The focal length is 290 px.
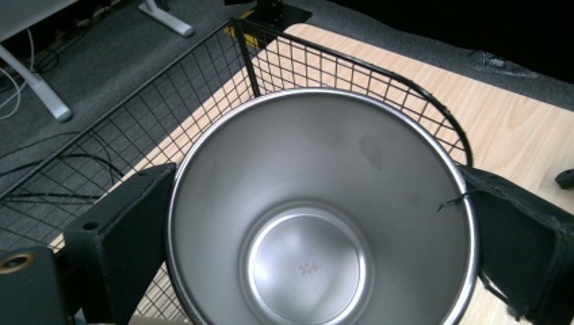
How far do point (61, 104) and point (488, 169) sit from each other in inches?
67.39

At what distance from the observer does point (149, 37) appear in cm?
167.3

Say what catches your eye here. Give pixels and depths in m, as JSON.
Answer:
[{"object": "shiny steel cup", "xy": [325, 218], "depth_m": 0.120}]

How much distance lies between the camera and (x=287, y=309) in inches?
4.12

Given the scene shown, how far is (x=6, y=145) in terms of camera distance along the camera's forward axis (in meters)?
1.340

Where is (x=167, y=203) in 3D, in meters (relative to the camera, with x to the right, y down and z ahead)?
(-0.034, 0.012, 0.083)

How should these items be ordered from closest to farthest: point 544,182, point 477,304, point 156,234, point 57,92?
point 156,234 < point 477,304 < point 544,182 < point 57,92

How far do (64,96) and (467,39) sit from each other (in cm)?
189.6

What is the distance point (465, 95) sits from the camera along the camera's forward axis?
37.1 centimetres

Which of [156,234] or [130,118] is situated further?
[130,118]

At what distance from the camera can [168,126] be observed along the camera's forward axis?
1289 millimetres

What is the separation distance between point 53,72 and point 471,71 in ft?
6.893

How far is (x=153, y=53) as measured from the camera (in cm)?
158.4

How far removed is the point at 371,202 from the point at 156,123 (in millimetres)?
1350

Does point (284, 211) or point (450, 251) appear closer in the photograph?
point (450, 251)

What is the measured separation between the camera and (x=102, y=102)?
142.5cm

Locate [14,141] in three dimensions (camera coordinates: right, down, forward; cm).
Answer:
(-126.2, -9.9, 134.9)

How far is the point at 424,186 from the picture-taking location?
0.302ft
